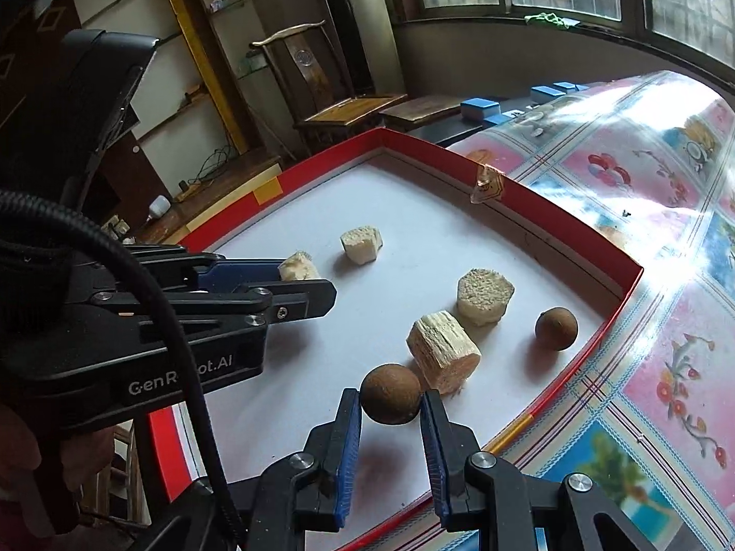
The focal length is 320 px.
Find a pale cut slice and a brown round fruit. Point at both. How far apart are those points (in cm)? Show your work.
Pale cut slice: pixel (441, 347), depth ~ 12.7 cm
Brown round fruit: pixel (389, 391), depth ~ 11.2 cm
Gap in the image plane ~ 2.5 cm
Depth gap = 12.7 - 11.2 = 1.5 cm
Straight-line distance = sqrt(gap in the image plane**2 + depth gap**2) = sqrt(2.5**2 + 1.5**2) = 2.9 cm
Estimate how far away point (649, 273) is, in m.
0.162
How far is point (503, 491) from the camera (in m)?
0.063
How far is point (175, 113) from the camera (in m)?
1.233
